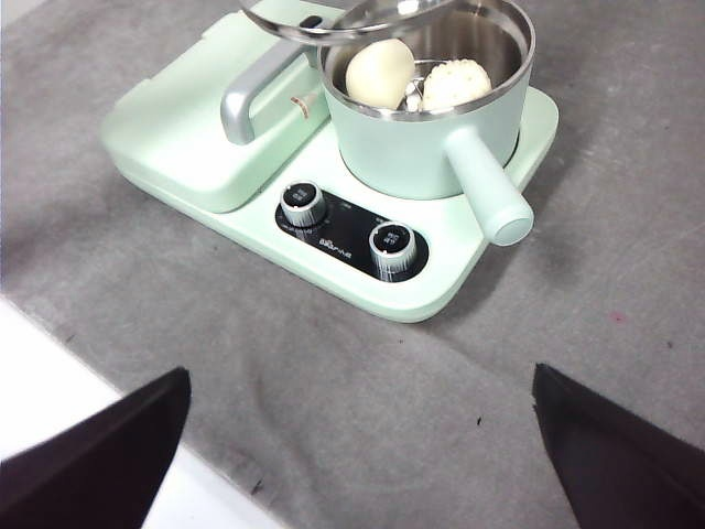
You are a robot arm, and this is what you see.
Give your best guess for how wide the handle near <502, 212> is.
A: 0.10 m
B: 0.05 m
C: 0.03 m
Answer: C
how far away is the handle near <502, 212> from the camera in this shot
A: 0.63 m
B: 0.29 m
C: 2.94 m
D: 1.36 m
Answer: B
